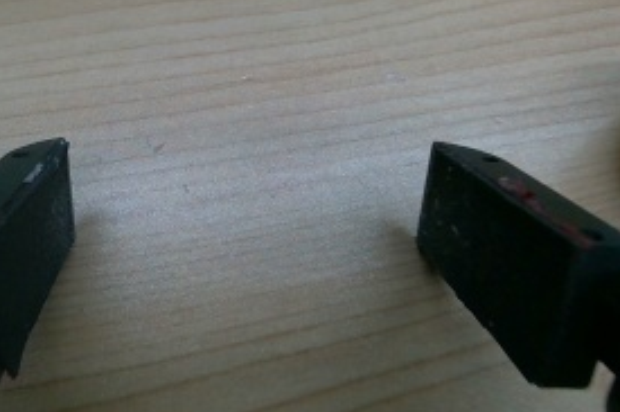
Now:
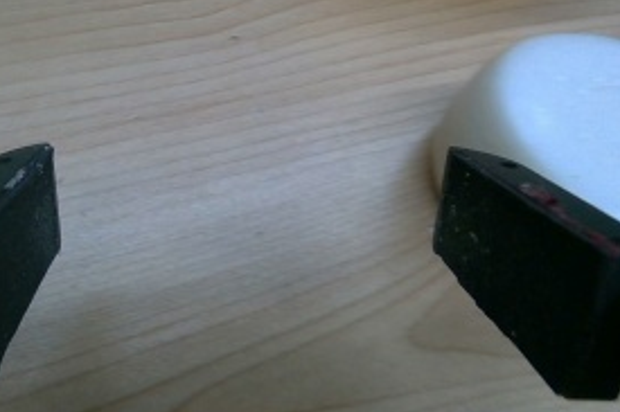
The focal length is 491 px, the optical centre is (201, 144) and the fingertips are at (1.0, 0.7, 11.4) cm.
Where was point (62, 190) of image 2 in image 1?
[159, 159]
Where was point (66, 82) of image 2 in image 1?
[168, 33]
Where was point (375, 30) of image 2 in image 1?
out of view
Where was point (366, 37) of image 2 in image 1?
out of view
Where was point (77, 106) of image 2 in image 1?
[180, 62]
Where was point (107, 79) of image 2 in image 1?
[214, 33]
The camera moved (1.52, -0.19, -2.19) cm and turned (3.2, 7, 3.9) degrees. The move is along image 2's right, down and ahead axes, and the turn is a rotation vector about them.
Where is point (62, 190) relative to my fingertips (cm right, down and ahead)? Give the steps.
Same point in image 1: (159, 159)
Lens distortion: small
Corrected for the turn = (159, 159) rotated by (-3.2, -7, -3.9) degrees = (100, 192)
Shift in x = 100 - 62 = 38 px
Pixels from centre = 100 - 201 = -101 px
Depth = (focal length · move right - pixels from centre · move ahead) / shift = (491 · 1.52 - (-101) · (-2.19)) / 38 = (746.32 - 221.19) / 38 = 525.13 / 38 = 13.8 cm
Right of the camera = (x - centre x) · depth / focal length = (62 - 201) · 13.8 / 491 = -3.9 cm
Down from the camera = (y - centre y) · depth / focal length = (190 - 144) · 13.8 / 491 = 1.3 cm
From the fingertips = (right, down, depth) - fingertips = (-3.9, 1.3, 13.8) - (1.0, 0.7, 11.4) = (-4.9, 0.6, 2.4) cm
Would closing now pinch that exact spot? no
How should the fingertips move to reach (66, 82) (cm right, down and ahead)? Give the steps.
Same point in image 1: (168, 33)
Lens distortion: small
Corrected for the turn = (168, 33) rotated by (-3.2, -7, -3.9) degrees = (101, 64)
Shift in x = 101 - 66 = 35 px
Pixels from centre = 101 - 201 = -100 px
Depth = (focal length · move right - pixels from centre · move ahead) / shift = (491 · 1.52 - (-100) · (-2.19)) / 35 = (746.32 - 219) / 35 = 527.32 / 35 = 15.1 cm
Right of the camera = (x - centre x) · depth / focal length = (66 - 201) · 15.1 / 491 = -4.2 cm
Down from the camera = (y - centre y) · depth / focal length = (82 - 144) · 15.1 / 491 = -1.9 cm
From the fingertips = (right, down, depth) - fingertips = (-4.2, -1.9, 15.1) - (1.0, 0.7, 11.4) = (-5.2, -2.6, 3.7) cm
Would closing now pinch that exact spot? no
